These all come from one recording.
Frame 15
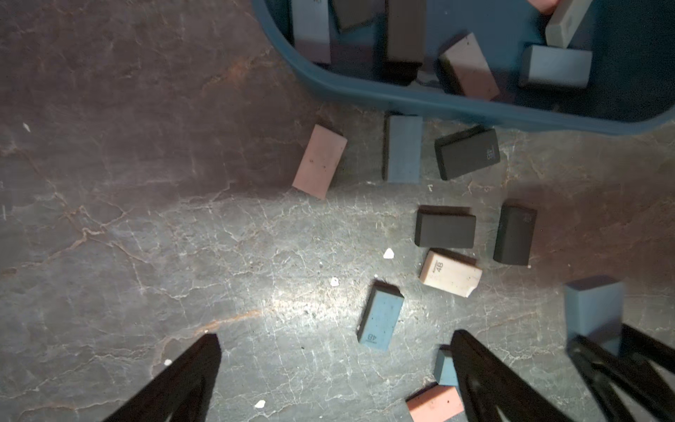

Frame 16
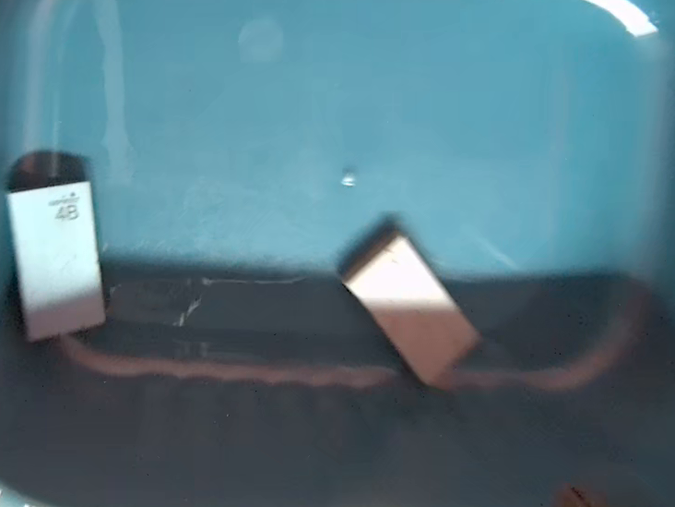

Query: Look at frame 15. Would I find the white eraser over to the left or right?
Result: Right
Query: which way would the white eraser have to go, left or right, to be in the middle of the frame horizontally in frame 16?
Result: Right
